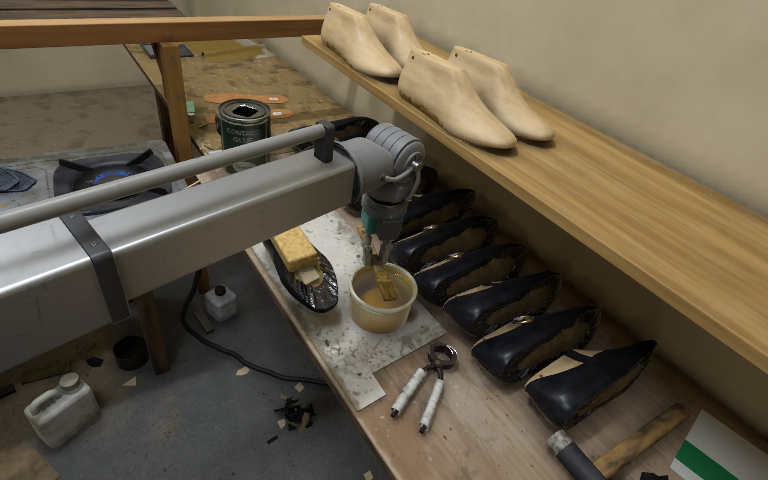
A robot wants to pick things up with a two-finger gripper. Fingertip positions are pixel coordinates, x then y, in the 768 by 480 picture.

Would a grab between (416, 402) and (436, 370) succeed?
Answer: No

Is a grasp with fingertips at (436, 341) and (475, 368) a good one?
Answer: No

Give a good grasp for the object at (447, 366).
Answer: [[406, 374], [447, 397]]

